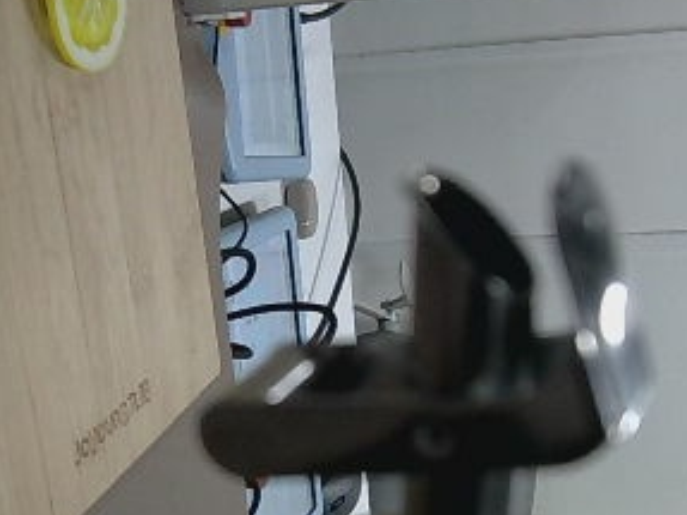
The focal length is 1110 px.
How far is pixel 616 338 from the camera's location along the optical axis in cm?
15.7

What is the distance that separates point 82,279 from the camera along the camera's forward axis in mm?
412

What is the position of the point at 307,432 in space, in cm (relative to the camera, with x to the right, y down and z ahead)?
(-0.6, 2.7, 16.9)

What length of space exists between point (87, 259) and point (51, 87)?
2.54 inches

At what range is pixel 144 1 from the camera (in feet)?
1.559

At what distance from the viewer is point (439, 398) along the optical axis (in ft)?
0.532

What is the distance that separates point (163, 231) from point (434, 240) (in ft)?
1.119

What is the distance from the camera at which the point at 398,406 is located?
6.45 inches

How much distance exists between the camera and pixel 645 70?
7.717ft

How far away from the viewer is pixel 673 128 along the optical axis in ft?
7.749

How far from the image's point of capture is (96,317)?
1.383ft

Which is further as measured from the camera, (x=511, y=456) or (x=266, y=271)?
(x=266, y=271)

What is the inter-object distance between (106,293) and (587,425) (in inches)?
11.88

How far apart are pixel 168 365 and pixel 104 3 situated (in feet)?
0.515

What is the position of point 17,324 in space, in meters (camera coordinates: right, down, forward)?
(-0.108, 0.022, 0.366)

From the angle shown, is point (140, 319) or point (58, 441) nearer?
point (58, 441)

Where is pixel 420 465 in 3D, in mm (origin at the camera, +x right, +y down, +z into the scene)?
(11, 31, 163)

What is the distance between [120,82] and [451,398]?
1.055 ft

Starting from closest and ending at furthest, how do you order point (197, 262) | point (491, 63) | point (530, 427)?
1. point (530, 427)
2. point (197, 262)
3. point (491, 63)

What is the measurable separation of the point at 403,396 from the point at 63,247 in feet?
0.851

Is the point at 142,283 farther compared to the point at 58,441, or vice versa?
the point at 142,283

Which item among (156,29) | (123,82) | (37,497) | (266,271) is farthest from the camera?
(266,271)

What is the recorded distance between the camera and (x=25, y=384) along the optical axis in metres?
0.369
